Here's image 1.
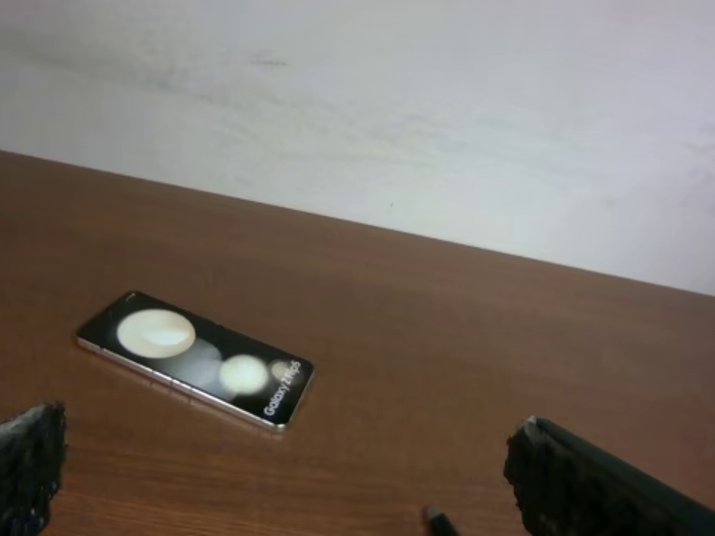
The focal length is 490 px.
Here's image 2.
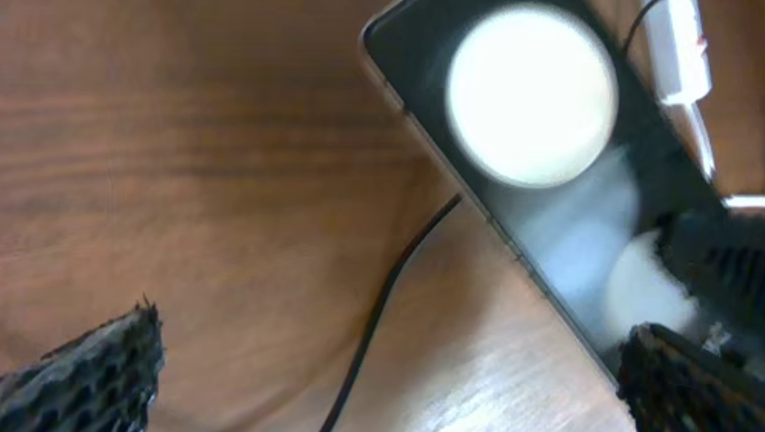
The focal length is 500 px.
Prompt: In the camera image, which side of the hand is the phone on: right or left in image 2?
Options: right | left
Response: right

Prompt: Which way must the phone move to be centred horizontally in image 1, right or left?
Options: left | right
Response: right

